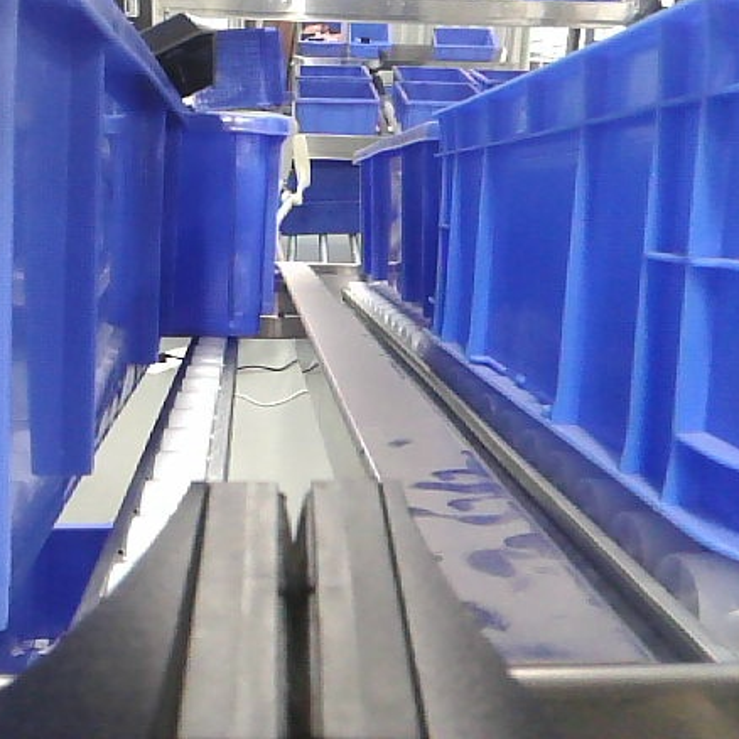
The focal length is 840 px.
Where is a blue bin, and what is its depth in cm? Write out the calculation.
Location: (223, 183)
Opposite edges: (210, 334), (234, 113)
Apparent size = sqrt((234 - 210)^2 + (334 - 113)^2) = 222 px
True size ≈ 18.1 cm
Depth = focal length * true size / apparent size = 840 * 18.1 / 222 = 68.5 cm
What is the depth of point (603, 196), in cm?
31.8
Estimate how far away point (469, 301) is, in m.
0.486
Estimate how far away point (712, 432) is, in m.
0.247
